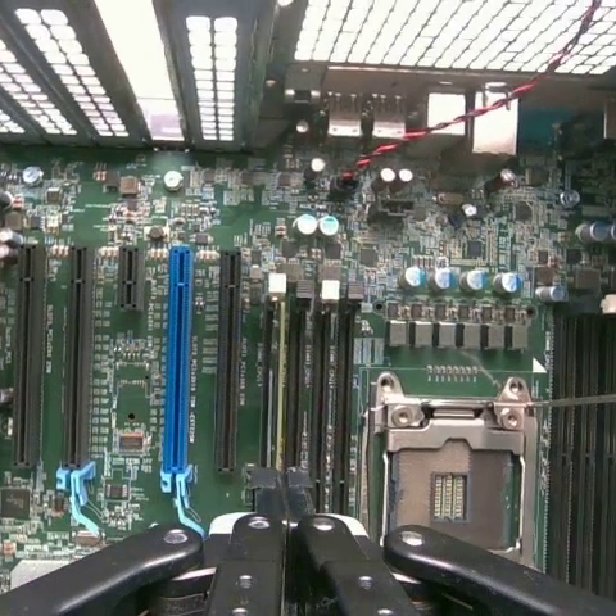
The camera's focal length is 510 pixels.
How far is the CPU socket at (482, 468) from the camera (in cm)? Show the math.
Real size ~ 6.7 cm
Edges: (384, 465), (537, 471)
Size in pixels = sqrt((537 - 384)**2 + (471 - 465)**2) = 153 px
Depth = focal length * real size / size in pixels = 510 * 6.7 / 153 = 22.3 cm
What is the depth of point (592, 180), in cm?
21.8
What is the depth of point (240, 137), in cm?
19.9
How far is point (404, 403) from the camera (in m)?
0.209
